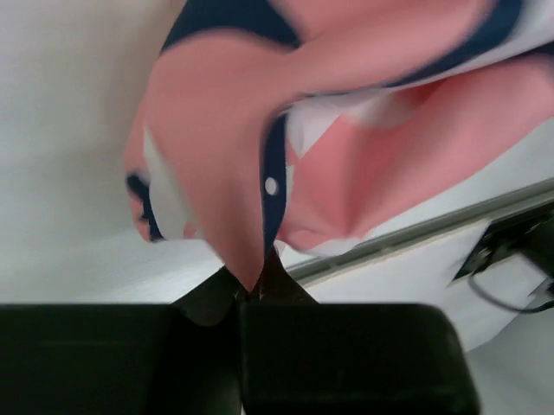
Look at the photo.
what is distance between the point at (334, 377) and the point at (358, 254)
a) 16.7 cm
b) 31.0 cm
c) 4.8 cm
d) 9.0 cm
b) 31.0 cm

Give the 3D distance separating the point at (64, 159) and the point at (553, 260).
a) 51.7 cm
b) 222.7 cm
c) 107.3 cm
a) 51.7 cm

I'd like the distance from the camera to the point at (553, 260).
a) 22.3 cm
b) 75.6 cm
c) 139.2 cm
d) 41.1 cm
d) 41.1 cm

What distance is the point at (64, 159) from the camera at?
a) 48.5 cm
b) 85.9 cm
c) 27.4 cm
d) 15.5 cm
d) 15.5 cm

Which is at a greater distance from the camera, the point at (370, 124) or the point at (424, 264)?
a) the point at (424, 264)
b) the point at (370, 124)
a) the point at (424, 264)

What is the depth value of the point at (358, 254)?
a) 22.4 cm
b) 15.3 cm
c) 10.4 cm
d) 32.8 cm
d) 32.8 cm

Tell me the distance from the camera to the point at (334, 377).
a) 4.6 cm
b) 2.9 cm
b) 2.9 cm

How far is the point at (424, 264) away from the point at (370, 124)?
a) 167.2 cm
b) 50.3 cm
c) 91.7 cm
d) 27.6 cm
d) 27.6 cm

